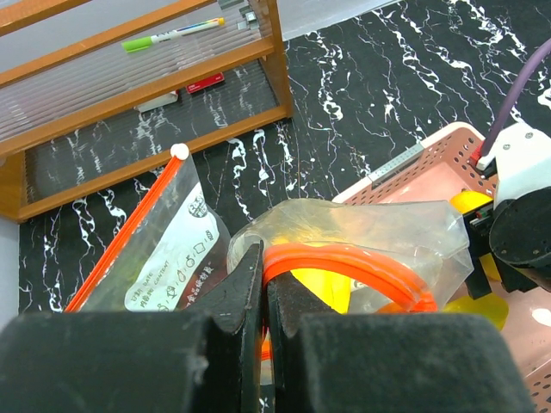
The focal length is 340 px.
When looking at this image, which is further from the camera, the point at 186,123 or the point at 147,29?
the point at 186,123

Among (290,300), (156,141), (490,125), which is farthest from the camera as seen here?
(156,141)

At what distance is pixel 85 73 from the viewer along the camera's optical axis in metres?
0.455

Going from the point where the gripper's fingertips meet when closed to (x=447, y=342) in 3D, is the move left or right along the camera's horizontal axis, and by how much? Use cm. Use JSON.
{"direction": "right", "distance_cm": 1.8}

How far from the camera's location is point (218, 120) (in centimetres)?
57.8

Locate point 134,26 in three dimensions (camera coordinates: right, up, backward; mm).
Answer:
(-187, 254, -464)

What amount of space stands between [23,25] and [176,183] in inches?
7.58

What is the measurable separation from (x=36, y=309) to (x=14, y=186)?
0.695 feet

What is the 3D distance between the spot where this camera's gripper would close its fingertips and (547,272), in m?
0.187

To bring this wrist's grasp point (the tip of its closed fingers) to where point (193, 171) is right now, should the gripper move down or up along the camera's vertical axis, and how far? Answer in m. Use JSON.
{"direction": "up", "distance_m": 0.056}

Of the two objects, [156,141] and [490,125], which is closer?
[490,125]

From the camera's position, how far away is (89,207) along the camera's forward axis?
1.829 ft

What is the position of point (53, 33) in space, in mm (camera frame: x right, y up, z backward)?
(-324, 265, -502)

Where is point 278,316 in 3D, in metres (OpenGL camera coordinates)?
(0.002, -0.024, -0.074)

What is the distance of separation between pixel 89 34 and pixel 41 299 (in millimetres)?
417

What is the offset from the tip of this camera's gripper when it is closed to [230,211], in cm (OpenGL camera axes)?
(-5.7, 1.5, -36.5)

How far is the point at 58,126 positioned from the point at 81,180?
172mm

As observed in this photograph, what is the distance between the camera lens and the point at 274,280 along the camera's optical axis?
0.337 ft

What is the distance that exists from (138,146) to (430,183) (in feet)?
1.562

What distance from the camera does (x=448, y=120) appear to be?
511mm

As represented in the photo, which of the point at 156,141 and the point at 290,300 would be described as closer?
the point at 290,300

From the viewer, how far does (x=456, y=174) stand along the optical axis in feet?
1.549

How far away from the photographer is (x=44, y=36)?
0.500 metres

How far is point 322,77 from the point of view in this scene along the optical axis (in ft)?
1.894

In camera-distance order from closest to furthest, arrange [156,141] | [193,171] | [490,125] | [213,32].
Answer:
[193,171] → [213,32] → [490,125] → [156,141]

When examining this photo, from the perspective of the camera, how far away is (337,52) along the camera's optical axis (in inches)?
23.29

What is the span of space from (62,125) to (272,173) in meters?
0.292
